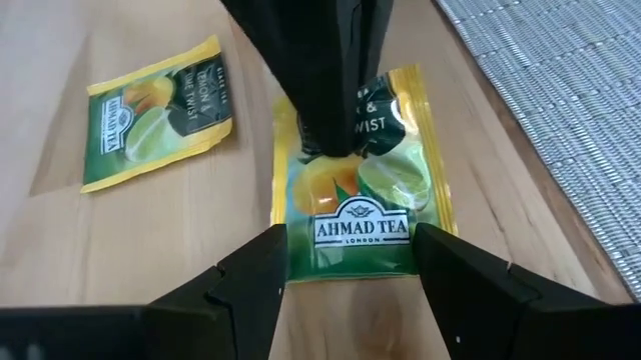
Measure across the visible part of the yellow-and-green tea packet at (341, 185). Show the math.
Physical size ≈ 5.9 cm
Edge pixels: (272, 202), (441, 163)
Size in the image = sqrt((441 - 272)^2 + (202 - 163)^2) = 173 px
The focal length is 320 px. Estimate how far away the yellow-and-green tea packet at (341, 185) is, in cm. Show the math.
Depth = focal length * physical size / size in the image = 320 * 5.9 / 173 = 10.9 cm
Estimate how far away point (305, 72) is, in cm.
10.4
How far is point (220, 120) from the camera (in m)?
0.141
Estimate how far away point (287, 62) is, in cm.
10.3
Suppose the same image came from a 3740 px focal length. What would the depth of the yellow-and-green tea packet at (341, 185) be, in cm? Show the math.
Depth = focal length * physical size / size in the image = 3740 * 5.9 / 173 = 127.5 cm
